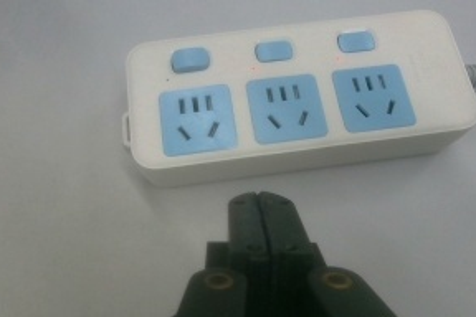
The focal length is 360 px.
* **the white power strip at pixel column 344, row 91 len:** 16.8 cm.
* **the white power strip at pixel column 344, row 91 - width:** 7.3 cm.
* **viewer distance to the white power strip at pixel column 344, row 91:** 17.2 cm.
